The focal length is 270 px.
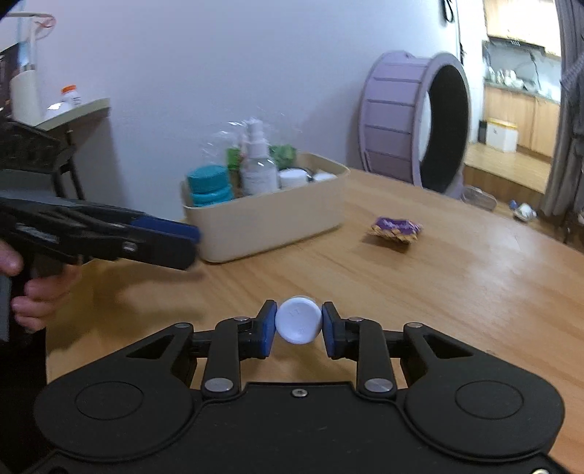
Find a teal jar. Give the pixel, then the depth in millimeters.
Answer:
[210,186], 272 millimeters

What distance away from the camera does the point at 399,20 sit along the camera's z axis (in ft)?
3.63

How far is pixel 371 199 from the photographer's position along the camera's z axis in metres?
0.41

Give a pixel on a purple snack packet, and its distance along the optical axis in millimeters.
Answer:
(396, 229), 302 millimeters

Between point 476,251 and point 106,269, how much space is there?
18.41 inches

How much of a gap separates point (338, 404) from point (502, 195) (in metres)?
2.15

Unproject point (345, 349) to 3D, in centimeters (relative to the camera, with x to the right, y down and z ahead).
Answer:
(1.9, 4.3, 10.4)

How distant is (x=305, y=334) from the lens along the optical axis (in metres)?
0.14

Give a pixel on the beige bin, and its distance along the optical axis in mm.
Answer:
[270,222], 289 mm

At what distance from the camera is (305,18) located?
0.82 metres

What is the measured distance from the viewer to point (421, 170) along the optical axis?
1.52 metres

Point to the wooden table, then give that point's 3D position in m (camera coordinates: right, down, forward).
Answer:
(456, 284), at (0.156, 0.040, 0.235)

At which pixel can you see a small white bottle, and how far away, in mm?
(298, 325), 137 mm

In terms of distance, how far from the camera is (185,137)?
78.7cm

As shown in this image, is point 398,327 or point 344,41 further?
point 344,41

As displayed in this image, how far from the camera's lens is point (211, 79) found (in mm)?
749

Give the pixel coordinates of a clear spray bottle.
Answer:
(258, 166)

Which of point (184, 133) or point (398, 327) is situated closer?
point (398, 327)

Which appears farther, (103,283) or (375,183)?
(375,183)

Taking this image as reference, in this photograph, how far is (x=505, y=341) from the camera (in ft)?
0.55

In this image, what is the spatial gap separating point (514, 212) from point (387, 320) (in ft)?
5.97

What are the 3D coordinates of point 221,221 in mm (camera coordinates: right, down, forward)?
(-77, -23, 265)

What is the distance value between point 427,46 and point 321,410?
2107mm
